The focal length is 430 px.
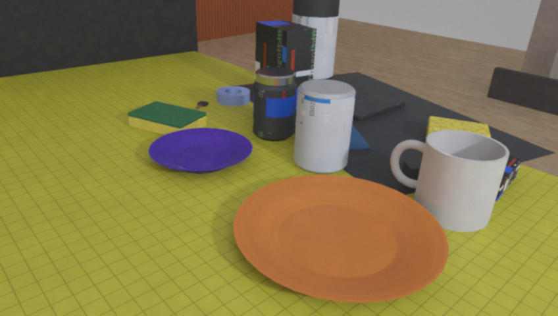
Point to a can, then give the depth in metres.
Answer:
(323,125), 0.536 metres

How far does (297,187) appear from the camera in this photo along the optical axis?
51.0 centimetres

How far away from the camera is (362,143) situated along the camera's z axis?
659 millimetres

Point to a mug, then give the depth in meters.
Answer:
[456, 178], 0.442 meters

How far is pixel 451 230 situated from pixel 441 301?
0.381 ft

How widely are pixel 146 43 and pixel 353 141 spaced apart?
0.674 meters

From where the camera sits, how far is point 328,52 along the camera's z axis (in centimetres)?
82.2

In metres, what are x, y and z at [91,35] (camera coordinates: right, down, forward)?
(-0.435, -0.284, 0.994)

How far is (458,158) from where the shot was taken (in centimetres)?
43.3

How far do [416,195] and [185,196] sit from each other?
0.884ft

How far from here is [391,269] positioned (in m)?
0.396

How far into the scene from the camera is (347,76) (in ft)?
3.321

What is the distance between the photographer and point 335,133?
54.3 centimetres

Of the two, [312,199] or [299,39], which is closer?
[312,199]

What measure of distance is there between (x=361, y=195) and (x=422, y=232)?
8.8 centimetres

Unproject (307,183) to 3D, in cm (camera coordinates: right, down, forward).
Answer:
(3.4, 3.0, 51.7)

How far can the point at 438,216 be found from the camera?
18.41 inches

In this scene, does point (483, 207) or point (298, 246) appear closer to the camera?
point (298, 246)

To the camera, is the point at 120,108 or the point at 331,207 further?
the point at 120,108

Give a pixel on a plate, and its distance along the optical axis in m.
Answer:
(341, 238), 0.440 m
